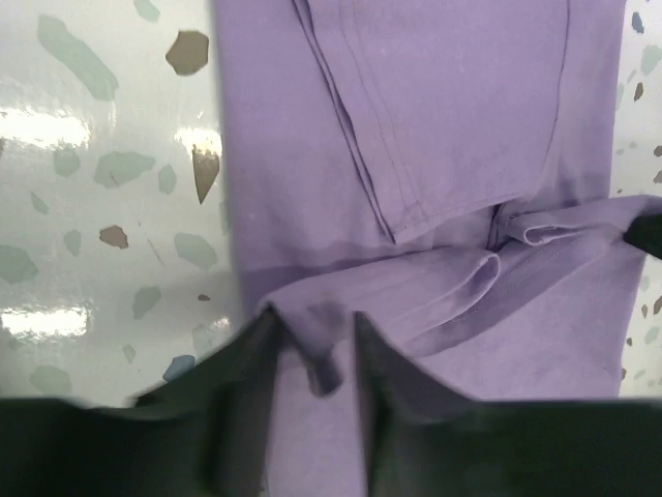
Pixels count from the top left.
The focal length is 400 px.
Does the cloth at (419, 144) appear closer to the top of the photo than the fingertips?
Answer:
yes
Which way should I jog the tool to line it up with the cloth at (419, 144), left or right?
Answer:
right
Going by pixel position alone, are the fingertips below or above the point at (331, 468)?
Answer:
above
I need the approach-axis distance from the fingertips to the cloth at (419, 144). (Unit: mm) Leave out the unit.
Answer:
90
